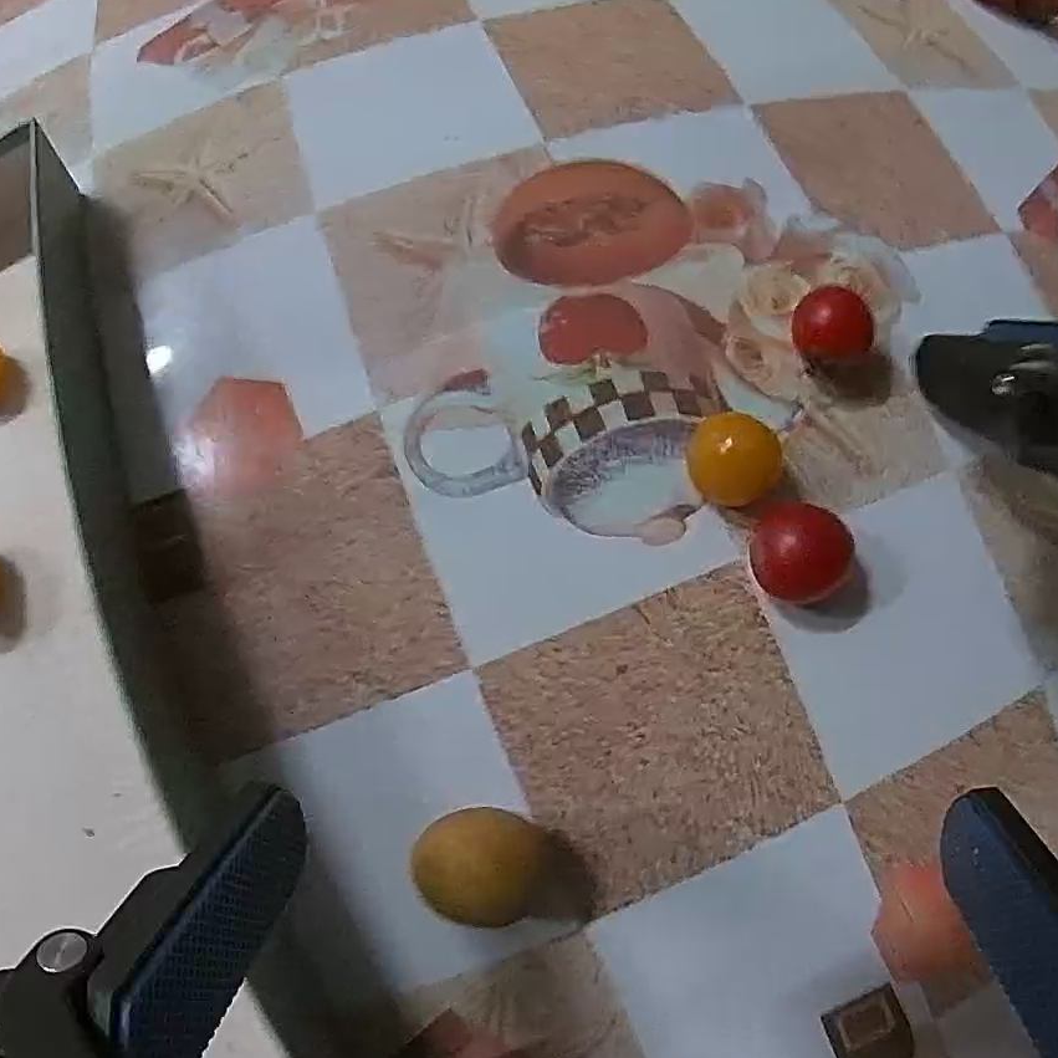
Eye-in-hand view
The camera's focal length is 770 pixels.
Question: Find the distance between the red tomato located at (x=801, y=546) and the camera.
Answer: Approximately 6.3 inches.

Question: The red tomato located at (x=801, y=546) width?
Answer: Approximately 0.9 inches.

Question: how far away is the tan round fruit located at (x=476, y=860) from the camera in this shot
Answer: Approximately 5.3 inches.

